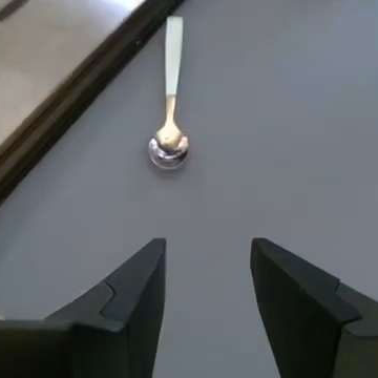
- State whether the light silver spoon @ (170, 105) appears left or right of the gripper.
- Hmm, left.
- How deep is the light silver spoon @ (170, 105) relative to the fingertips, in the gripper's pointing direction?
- Roughly 6.8 inches.
